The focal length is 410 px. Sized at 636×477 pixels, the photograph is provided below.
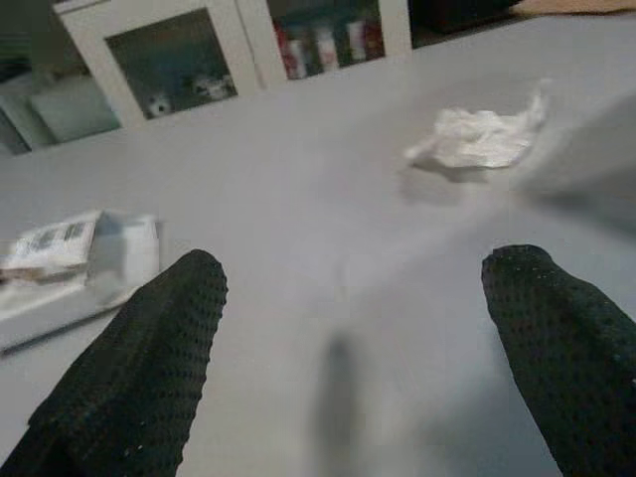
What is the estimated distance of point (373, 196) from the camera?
0.980 ft

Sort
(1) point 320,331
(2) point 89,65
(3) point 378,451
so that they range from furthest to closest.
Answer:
(2) point 89,65
(1) point 320,331
(3) point 378,451

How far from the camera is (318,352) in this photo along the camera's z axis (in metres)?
0.197

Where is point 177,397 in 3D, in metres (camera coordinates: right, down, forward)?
(-0.025, 0.028, 0.070)

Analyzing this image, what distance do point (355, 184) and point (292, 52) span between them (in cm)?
77.7

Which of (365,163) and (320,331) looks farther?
(365,163)

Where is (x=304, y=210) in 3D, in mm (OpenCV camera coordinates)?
(-12, -20, 305)

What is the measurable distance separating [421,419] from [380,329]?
0.161ft

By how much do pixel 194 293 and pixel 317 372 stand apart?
0.122 metres

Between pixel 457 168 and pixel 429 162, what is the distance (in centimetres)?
2.4

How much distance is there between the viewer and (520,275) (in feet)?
0.276

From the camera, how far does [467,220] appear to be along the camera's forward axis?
0.831ft

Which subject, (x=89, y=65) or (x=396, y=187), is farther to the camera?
(x=89, y=65)

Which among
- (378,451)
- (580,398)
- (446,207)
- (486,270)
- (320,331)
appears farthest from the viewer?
(446,207)

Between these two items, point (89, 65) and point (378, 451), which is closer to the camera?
point (378, 451)

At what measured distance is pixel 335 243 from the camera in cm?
26.3

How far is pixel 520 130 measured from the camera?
1.056 feet

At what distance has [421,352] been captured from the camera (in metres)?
0.184

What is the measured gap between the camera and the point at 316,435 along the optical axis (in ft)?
0.540

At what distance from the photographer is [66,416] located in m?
0.055

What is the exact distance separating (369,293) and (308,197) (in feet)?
0.403

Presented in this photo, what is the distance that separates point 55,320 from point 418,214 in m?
0.248

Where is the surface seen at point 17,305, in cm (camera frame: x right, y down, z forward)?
(-19.1, 4.4, 25.2)
